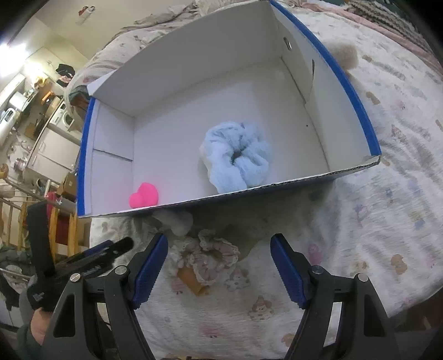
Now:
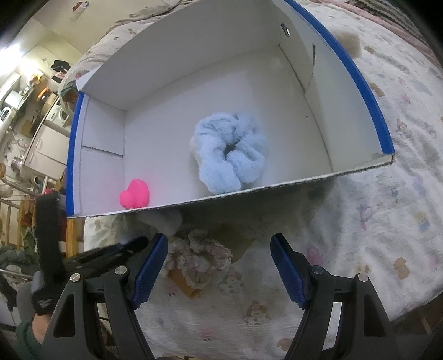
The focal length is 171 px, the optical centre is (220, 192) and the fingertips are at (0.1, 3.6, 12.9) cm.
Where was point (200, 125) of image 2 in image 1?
[210, 132]
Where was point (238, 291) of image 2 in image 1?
[244, 287]
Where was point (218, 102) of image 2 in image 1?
[225, 112]
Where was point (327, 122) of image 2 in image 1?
[324, 129]
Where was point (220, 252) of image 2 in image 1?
[228, 250]
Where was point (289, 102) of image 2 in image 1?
[291, 112]
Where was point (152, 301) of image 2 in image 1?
[159, 299]
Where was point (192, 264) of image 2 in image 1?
[202, 262]
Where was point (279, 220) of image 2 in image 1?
[281, 220]
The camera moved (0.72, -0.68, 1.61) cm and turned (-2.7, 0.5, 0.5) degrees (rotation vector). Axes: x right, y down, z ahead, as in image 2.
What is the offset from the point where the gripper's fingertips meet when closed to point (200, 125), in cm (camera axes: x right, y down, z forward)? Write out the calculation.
Same point in image 1: (210, 132)
Lens distortion: small
Corrected for the turn = (210, 132) rotated by (2.7, -0.5, -0.5) degrees = (208, 123)
Shift in x = 208 - 200 = 8 px, too small to triangulate
Depth: about 17.2 cm
Right of the camera: about -2.1 cm
Down from the camera: about -7.2 cm
Offset = (right, down, depth) - fingertips = (-2.1, -7.2, 17.2) - (0.1, 3.6, 12.9) = (-2.2, -10.8, 4.3) cm
Would closing now pinch that exact spot? no
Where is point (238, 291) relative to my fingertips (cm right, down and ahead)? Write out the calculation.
Same point in image 1: (244, 287)
Lens distortion: significant, but it mostly cancels in the depth
Corrected for the turn = (244, 287) rotated by (2.7, -0.5, -0.5) degrees = (243, 276)
Shift in y = 276 - 291 = -15 px
Pixels from centre = 276 - 192 = 84 px
Depth = (focal length * move down - pixels from centre * move ahead) / shift = (171 * (-0.68) - 84 * 1.61) / (-15) = (-116.28 - 135.24) / (-15) = -251.52 / (-15) = 16.8 cm
Right of the camera: about 2.1 cm
Down from the camera: about 11.3 cm
Offset = (right, down, depth) - fingertips = (2.1, 11.3, 16.8) - (0.1, 3.6, 12.9) = (2.0, 7.7, 3.9) cm
Would closing now pinch that exact spot? no
